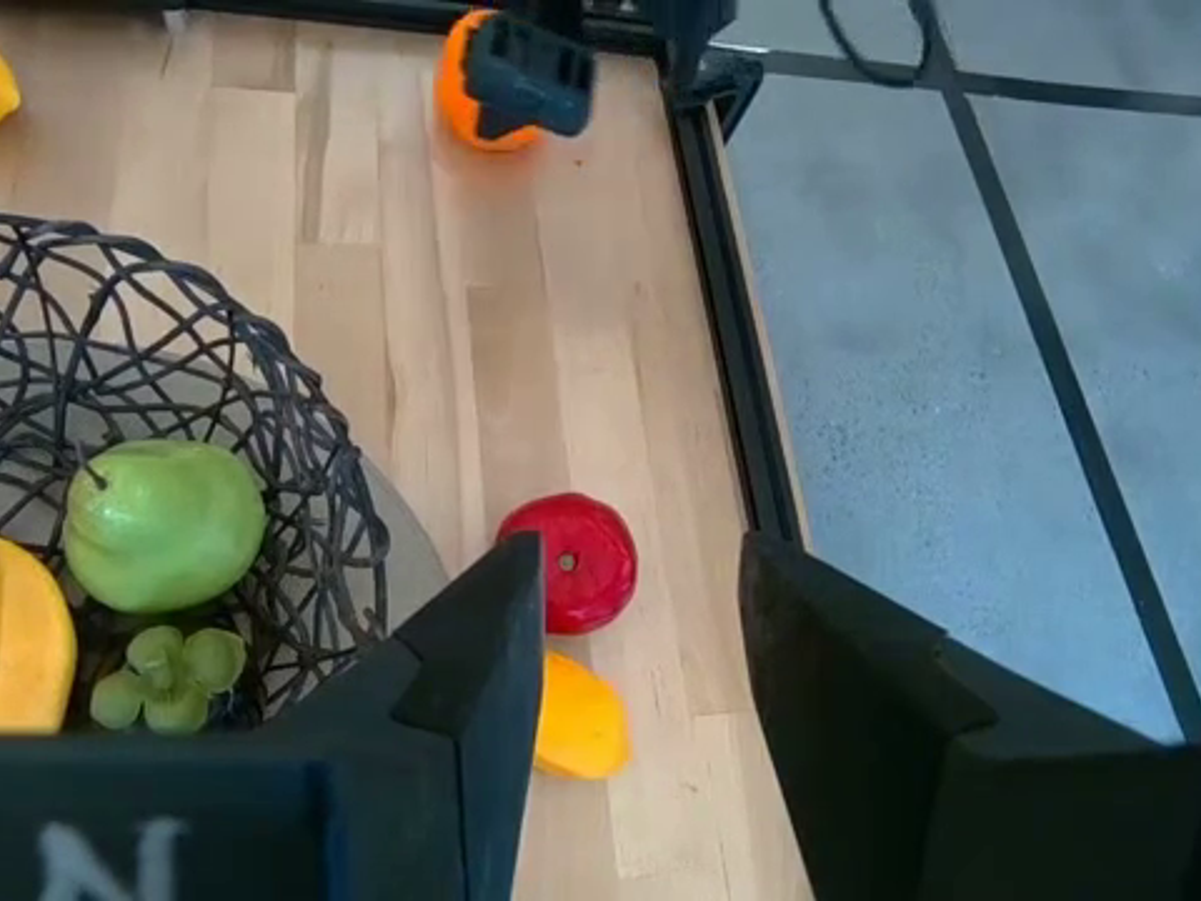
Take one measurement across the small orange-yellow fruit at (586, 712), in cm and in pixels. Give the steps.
Actual span ≈ 4.5 cm
Endpoints: (580, 779), (591, 672)
Span in pixels = √((591 - 580)² + (779 - 672)²) = 108 px
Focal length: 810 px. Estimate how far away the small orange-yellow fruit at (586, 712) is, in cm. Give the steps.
Distance = focal length × actual span / span in pixels = 810 × 4.5 / 108 = 33.8 cm
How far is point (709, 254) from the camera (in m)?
0.512
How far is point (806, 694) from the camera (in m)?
0.080
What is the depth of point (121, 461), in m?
0.294
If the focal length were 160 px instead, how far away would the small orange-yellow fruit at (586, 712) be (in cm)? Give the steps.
Distance = focal length × actual span / span in pixels = 160 × 4.5 / 108 = 6.7 cm
